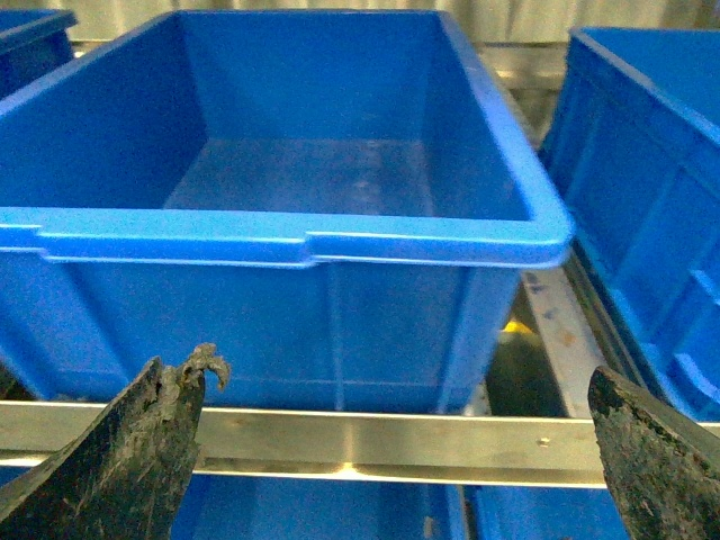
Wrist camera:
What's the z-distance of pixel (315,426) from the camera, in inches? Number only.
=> 11.0
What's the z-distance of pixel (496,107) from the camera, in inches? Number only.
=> 12.1
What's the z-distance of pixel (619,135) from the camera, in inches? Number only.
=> 15.9
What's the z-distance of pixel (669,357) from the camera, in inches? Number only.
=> 12.7
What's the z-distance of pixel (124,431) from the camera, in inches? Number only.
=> 2.9
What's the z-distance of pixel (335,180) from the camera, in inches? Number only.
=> 22.4
